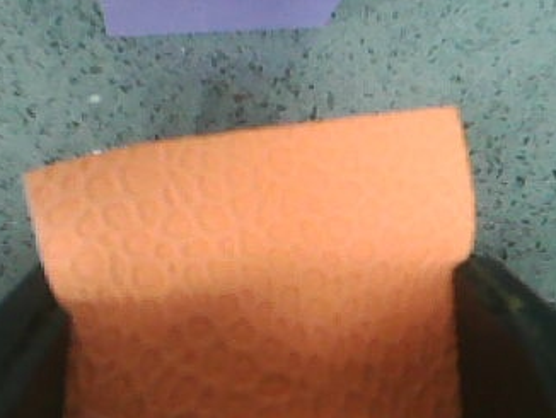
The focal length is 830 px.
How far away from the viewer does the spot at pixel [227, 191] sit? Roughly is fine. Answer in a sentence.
From the lens, the spot at pixel [227, 191] is about 4 inches away.
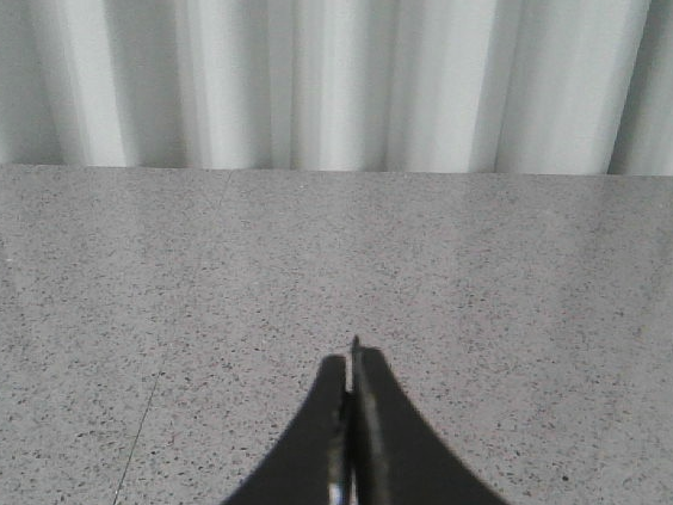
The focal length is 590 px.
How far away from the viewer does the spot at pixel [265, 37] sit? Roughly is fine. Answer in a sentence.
From the lens, the spot at pixel [265, 37] is about 24 inches away.
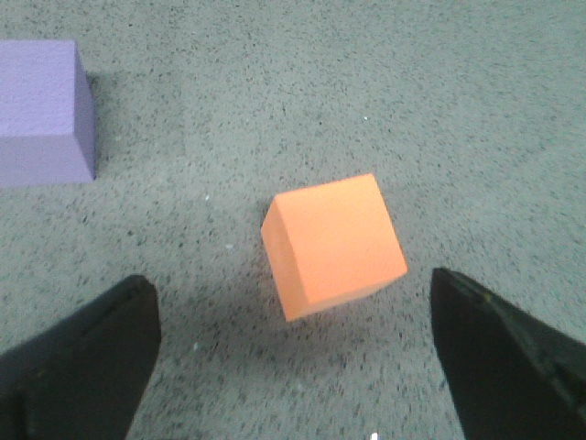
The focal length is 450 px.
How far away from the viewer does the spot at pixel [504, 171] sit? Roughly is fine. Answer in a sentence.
From the lens, the spot at pixel [504, 171] is about 14 inches away.
